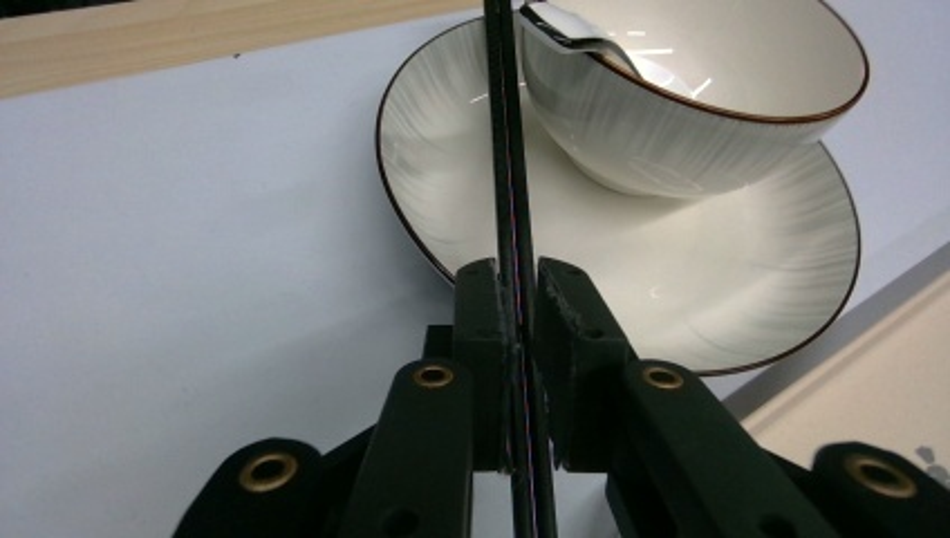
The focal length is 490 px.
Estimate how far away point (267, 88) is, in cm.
21.7
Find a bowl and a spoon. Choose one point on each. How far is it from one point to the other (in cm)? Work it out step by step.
Bowl: pixel (753, 70), depth ~ 18.8 cm
Spoon: pixel (572, 36), depth ~ 11.0 cm
Difference in the image plane ~ 9.0 cm
Depth difference = 18.8 - 11.0 = 7.8 cm
Distance = sqrt(difference in the image plane**2 + depth difference**2) = sqrt(9.0**2 + 7.8**2) = 11.9 cm
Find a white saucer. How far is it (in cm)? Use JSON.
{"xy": [724, 272], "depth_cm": 18.5}
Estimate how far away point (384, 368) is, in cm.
15.5
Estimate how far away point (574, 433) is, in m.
0.076
